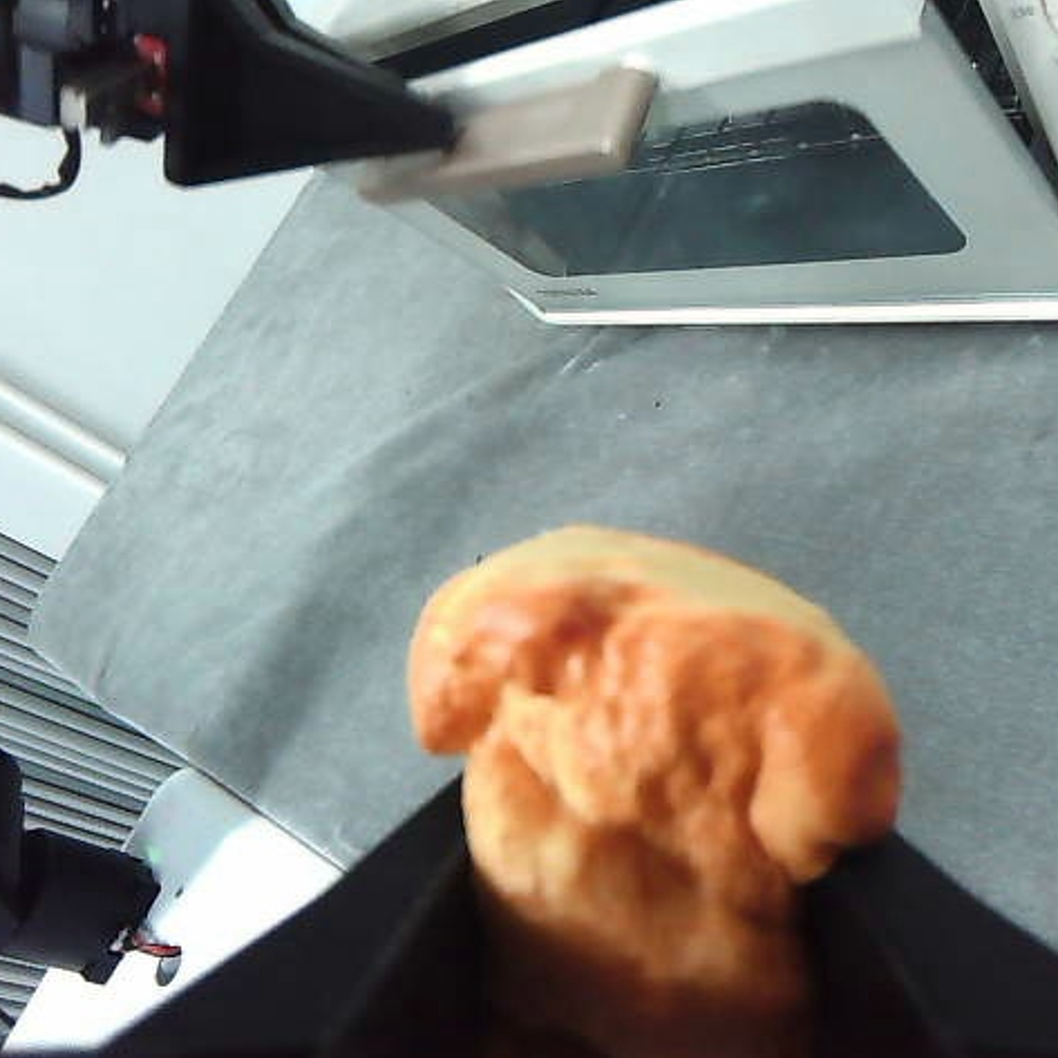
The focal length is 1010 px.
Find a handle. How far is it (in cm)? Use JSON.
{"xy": [540, 133], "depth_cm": 31.7}
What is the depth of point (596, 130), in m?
0.300
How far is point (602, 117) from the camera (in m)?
0.300
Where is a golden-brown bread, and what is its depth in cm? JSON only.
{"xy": [652, 739], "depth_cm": 8.2}
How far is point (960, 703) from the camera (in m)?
0.332
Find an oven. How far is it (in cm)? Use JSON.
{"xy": [752, 52], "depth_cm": 28.6}
